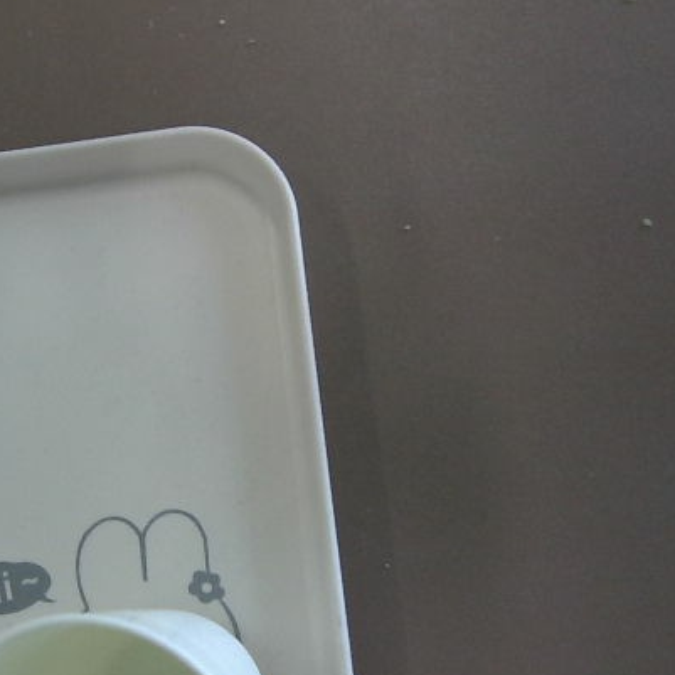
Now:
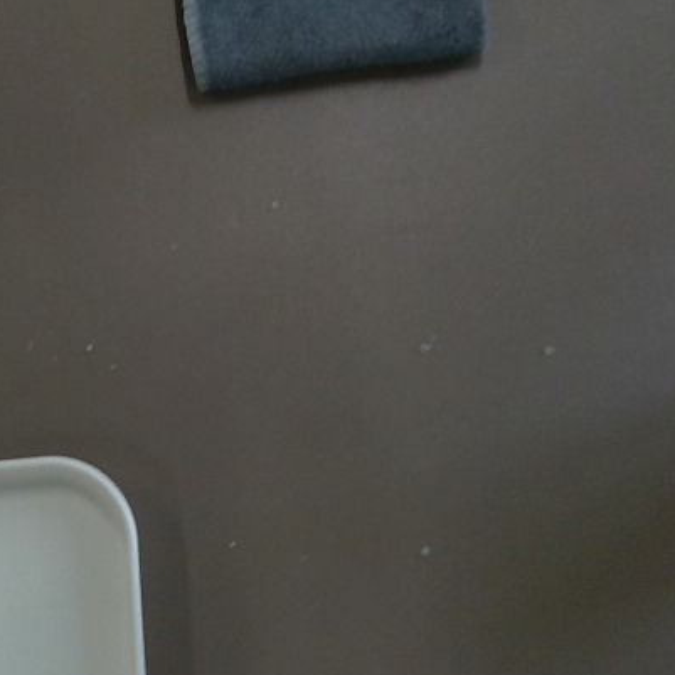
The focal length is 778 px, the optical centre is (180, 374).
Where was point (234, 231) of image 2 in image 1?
out of view
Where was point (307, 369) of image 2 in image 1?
[489, 26]
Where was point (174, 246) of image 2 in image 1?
out of view
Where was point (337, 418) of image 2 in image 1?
[529, 78]
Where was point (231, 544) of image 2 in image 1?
[405, 227]
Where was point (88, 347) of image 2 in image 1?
[222, 18]
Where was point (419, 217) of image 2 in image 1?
out of view
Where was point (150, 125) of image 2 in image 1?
out of view
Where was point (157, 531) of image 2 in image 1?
[313, 216]
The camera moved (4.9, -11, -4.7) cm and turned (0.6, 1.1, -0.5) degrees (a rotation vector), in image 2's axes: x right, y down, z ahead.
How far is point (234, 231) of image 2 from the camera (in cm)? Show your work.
Same point in image 1: out of view, so can't triangulate
Depth ≈ 32.3 cm
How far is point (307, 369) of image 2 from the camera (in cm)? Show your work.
Same point in image 1: (489, 26)
Lens distortion: small
Without the rotation = (489, 26) rotated by (-0.6, -1.1, 0.5) degrees = (473, 41)
Shift in y = 41 - 369 = -328 px
Pixels from centre = 41 - 374 = -333 px
Depth = (focal length · move down - pixels from centre · move ahead) / shift = (778 · (-11) - (-333) · (-4.7)) / (-328) = (-8558 - 1565.1) / (-328) = -10123.1 / (-328) = 30.9 cm
